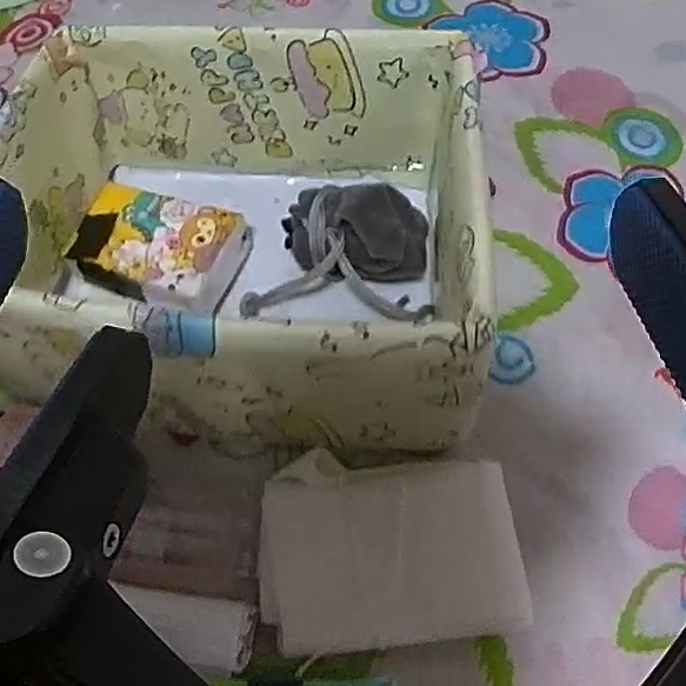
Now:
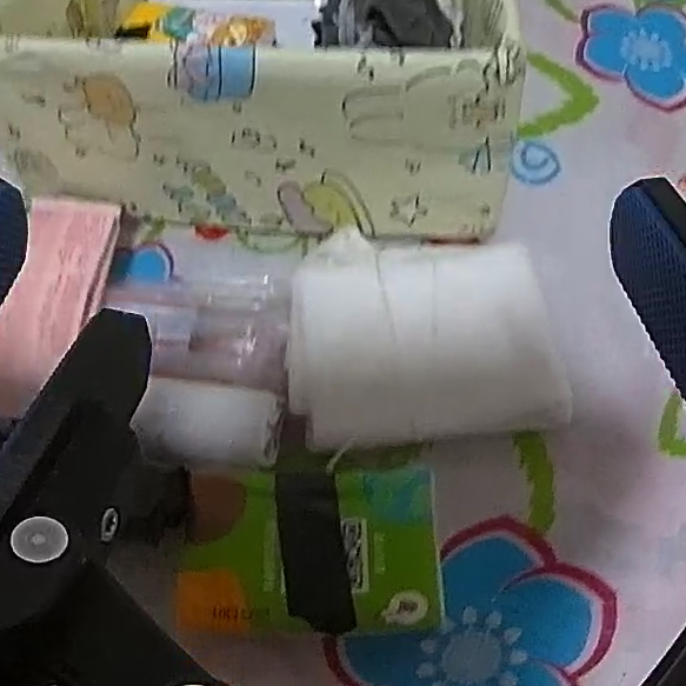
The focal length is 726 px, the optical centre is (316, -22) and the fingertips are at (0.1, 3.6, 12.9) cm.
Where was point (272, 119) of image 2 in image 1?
[236, 372]
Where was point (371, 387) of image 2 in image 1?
[337, 603]
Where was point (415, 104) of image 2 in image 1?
[381, 367]
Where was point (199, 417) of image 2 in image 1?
[174, 622]
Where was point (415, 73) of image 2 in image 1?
[380, 347]
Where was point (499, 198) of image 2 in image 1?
[469, 418]
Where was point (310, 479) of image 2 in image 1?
out of view
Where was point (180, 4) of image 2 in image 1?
[148, 186]
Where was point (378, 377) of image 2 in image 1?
[344, 595]
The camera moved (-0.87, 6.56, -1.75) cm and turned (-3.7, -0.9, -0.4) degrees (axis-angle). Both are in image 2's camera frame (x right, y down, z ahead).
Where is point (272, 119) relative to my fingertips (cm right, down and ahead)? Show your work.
In image 1: (236, 372)
Lens distortion: too large to triangulate
Depth ≈ 23.1 cm
Right of the camera = (x − centre x) × depth ÷ focal length = (272 − 316) × 23.1 ÷ 726 = -1.4 cm
Down from the camera = (y − centre y) × depth ÷ focal length = (119 − (-22)) × 23.1 ÷ 726 = 4.5 cm
From the fingertips = (right, down, depth) − fingertips = (-1.4, 4.5, 23.1) − (0.1, 3.6, 12.9) = (-1.5, 0.9, 10.2) cm
Between the fingers? no
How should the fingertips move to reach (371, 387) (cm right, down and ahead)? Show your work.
In image 1: (337, 603)
Lens distortion: too large to triangulate
Depth ≈ 20.0 cm
Right of the camera ≈ 1.7 cm
Down from the camera ≈ 12.8 cm
From the fingertips = (right, down, depth) − fingertips = (1.7, 12.8, 20.0) − (0.1, 3.6, 12.9) = (1.6, 9.2, 7.1) cm
Between the fingers? no
